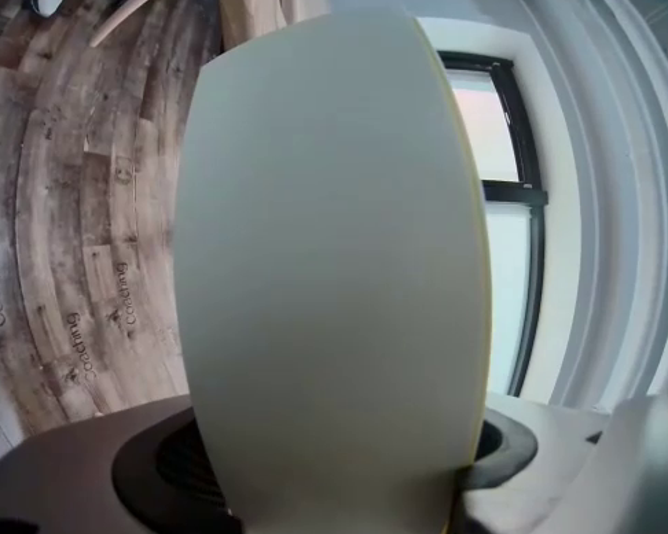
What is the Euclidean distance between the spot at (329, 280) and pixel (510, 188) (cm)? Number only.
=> 132.8
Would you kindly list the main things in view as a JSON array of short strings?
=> ["large pale panel", "window", "wood-look surface with printed words", "dark gripper parts", "white wall"]
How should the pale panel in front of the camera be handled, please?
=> Grip it gently by its edges.
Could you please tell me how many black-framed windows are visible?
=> There is one black-framed window.
